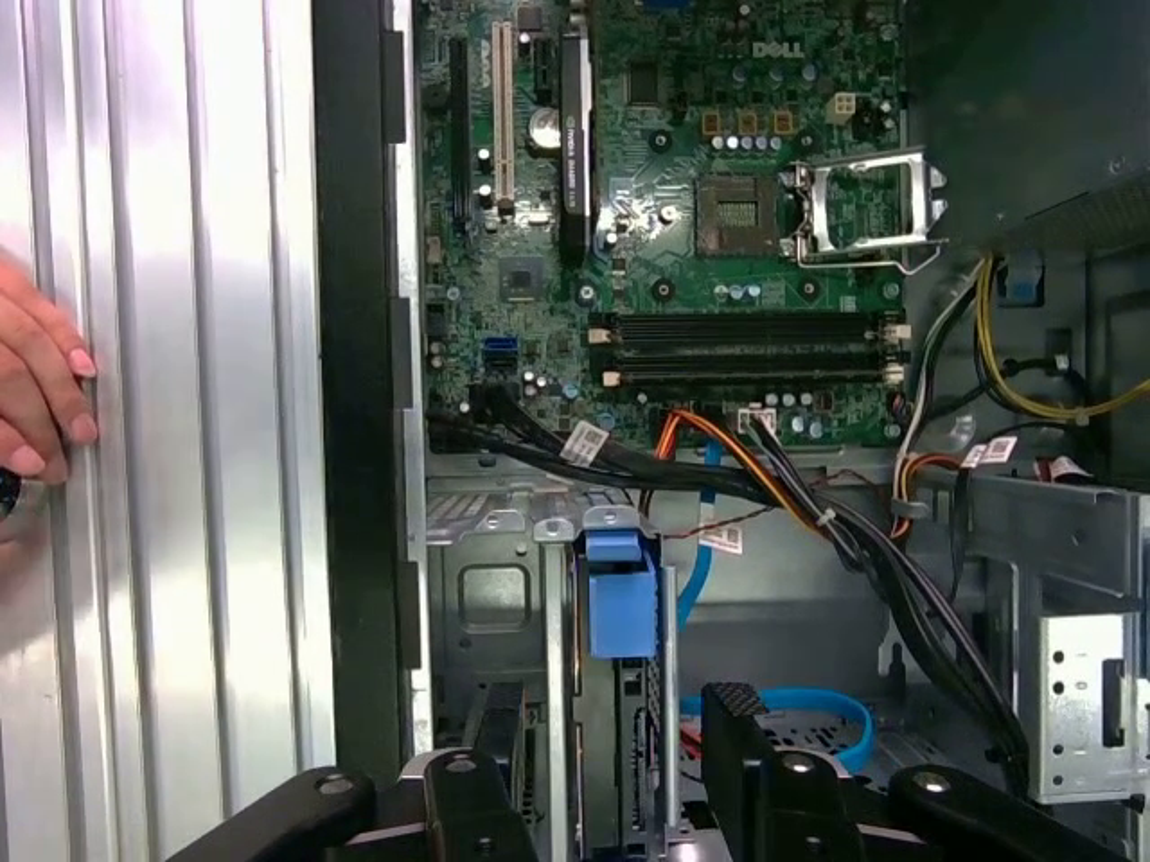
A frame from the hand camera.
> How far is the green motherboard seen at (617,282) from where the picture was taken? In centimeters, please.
36.0 cm.
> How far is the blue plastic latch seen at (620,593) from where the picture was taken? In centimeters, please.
22.2 cm.
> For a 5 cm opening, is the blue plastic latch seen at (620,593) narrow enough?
Yep.
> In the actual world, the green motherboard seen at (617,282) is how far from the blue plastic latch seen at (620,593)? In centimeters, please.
18.8 cm.
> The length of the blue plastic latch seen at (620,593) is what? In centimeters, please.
4.1 cm.
